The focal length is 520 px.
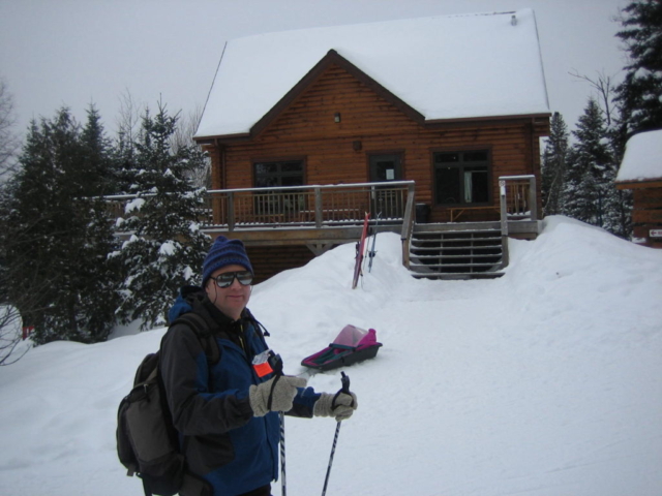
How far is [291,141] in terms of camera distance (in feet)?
51.2

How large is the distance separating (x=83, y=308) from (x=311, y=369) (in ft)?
31.8

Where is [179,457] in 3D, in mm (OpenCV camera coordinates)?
(-594, 821, 2055)

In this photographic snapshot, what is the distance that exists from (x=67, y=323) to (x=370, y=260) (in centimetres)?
868

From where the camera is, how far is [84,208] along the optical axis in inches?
543

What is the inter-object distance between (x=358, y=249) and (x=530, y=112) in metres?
7.28

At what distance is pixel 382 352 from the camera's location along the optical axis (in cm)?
676

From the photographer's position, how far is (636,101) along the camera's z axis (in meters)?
26.0

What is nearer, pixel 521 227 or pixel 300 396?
pixel 300 396

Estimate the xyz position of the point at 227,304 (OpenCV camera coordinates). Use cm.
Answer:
(-45, 25, 228)

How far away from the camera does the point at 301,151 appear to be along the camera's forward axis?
51.1ft

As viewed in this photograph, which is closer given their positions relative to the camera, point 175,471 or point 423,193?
point 175,471

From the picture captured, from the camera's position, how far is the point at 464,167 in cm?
1472

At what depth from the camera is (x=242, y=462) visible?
2.09m

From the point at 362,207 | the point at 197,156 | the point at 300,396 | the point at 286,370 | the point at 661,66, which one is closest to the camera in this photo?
the point at 300,396

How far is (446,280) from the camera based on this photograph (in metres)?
10.8

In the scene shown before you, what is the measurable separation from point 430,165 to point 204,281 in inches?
515

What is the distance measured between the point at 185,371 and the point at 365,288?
741cm

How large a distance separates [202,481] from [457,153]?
13.9 m

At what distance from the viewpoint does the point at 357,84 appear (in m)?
15.2

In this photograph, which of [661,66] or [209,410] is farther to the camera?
[661,66]

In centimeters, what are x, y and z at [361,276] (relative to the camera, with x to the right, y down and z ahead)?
(55, 51, 943)

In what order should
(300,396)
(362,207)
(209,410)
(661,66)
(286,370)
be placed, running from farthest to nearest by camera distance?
(661,66), (362,207), (286,370), (300,396), (209,410)
